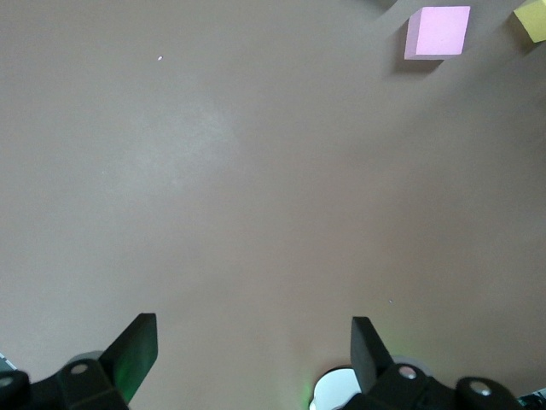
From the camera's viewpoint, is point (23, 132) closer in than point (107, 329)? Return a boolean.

true

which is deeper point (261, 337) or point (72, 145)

point (261, 337)

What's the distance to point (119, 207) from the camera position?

638 mm

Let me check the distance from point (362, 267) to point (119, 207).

485 mm

